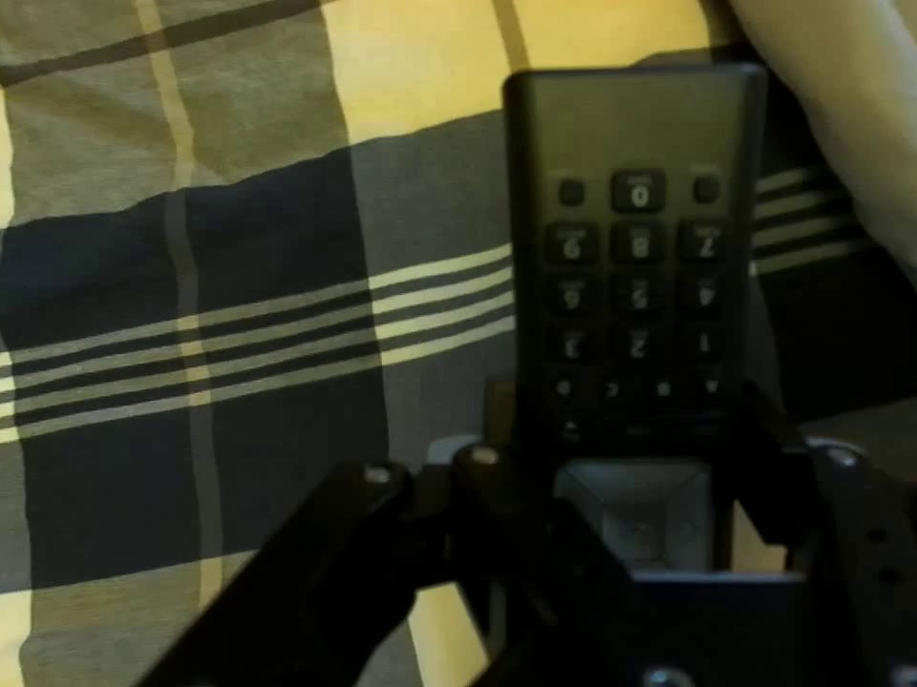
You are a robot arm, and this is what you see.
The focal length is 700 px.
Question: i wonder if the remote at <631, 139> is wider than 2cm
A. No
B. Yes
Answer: B

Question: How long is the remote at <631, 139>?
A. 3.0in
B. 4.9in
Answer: A

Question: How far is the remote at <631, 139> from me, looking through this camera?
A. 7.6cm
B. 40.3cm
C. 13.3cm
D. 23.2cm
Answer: C

